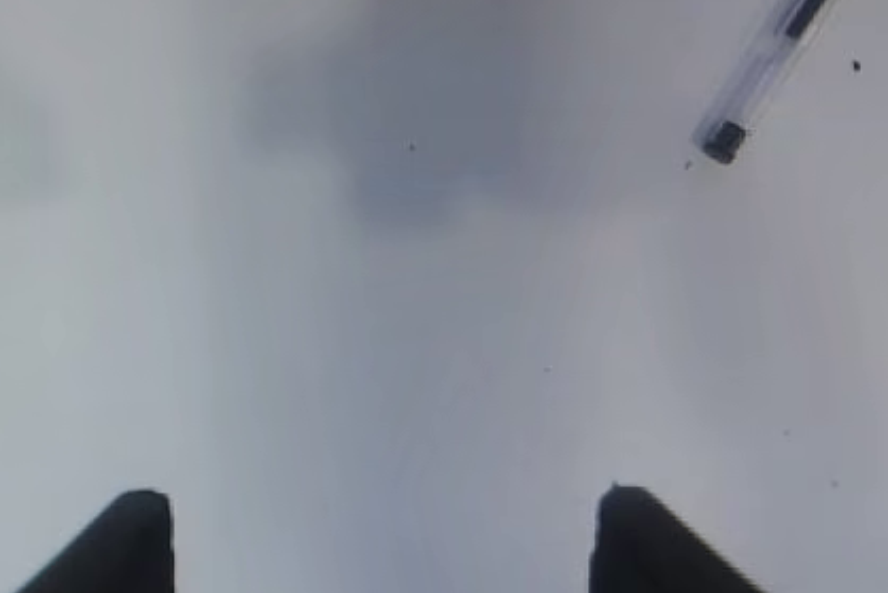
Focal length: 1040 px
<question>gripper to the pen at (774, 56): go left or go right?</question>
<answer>right</answer>
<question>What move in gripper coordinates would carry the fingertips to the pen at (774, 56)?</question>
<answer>right 0.107 metres / up 0.029 metres / forward 0.187 metres</answer>
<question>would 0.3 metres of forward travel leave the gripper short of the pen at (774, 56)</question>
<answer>no</answer>
